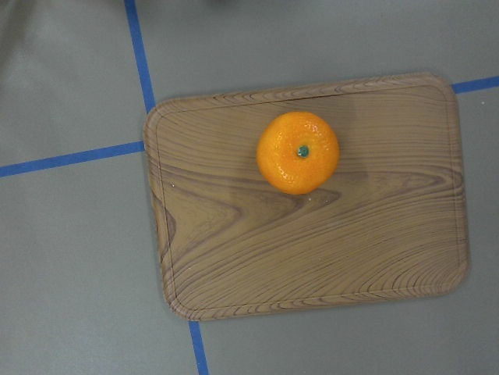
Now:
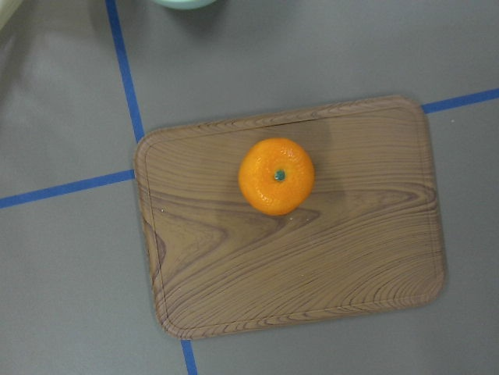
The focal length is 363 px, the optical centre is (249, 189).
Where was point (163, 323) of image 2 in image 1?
[171, 302]
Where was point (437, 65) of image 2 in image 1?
[471, 41]
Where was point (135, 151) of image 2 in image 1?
[146, 122]
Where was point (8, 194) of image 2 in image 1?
[8, 164]
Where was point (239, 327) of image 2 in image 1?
[251, 310]
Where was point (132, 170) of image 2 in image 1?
[141, 142]
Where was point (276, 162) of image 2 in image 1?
[300, 137]
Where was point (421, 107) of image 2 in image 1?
[451, 86]
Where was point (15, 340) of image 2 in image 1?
[14, 317]
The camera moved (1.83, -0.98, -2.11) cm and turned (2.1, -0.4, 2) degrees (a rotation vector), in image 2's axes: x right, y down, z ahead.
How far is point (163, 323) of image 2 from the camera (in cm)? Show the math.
Match in image 1: (171, 302)
Lens distortion: small
Corrected for the turn = (171, 302) rotated by (-2.1, 0.4, -2) degrees = (177, 319)
Disparity in x = 177 - 163 = 14 px
Pixels from centre = 177 - 249 = -72 px
Depth = (focal length * move right - pixels from centre * move ahead) / disparity = (363 * 1.83 - (-72) * (-2.11)) / 14 = (664.29 - 151.92) / 14 = 512.37 / 14 = 36.6 cm
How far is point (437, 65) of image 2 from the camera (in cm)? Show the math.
Match in image 1: (471, 41)
Lens distortion: small
Corrected for the turn = (471, 41) rotated by (-2.1, 0.4, -2) degrees = (466, 48)
Disparity in x = 466 - 437 = 29 px
Pixels from centre = 466 - 249 = 217 px
Depth = (focal length * move right - pixels from centre * move ahead) / disparity = (363 * 1.83 - 217 * (-2.11)) / 29 = (664.29 - (-457.87)) / 29 = 1122.16 / 29 = 38.7 cm
